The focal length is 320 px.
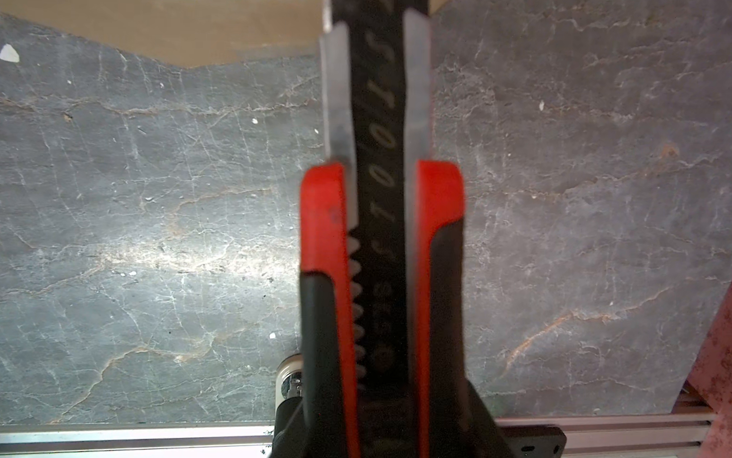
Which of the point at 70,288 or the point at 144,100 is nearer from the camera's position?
the point at 144,100

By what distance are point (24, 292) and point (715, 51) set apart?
52.4 cm

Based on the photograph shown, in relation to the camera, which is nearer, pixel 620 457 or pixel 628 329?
pixel 628 329

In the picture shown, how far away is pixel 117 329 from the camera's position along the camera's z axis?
234 millimetres

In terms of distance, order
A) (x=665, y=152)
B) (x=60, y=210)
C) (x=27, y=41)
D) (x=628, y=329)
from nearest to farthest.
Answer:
(x=27, y=41) → (x=60, y=210) → (x=665, y=152) → (x=628, y=329)

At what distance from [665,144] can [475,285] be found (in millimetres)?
195

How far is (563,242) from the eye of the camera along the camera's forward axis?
265mm

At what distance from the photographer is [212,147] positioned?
0.208 metres

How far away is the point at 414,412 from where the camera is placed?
6.6 centimetres

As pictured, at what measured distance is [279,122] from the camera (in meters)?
0.208

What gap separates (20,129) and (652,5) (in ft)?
1.371

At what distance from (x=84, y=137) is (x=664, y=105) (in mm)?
411

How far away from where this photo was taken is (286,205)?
0.737 feet

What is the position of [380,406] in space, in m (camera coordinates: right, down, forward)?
(0.003, 0.034, 0.066)

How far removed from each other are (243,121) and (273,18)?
60 millimetres

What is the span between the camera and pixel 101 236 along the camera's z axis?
0.215m

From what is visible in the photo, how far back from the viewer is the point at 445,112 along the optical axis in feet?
0.722

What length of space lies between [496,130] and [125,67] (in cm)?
23.7

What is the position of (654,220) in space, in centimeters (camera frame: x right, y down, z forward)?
(26.0, -0.7, 27.2)

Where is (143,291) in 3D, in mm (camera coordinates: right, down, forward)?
(-151, 39, 229)

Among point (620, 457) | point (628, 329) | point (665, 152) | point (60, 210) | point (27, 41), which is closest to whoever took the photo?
point (27, 41)

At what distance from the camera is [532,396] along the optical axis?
312mm

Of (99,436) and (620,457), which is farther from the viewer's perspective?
(620,457)
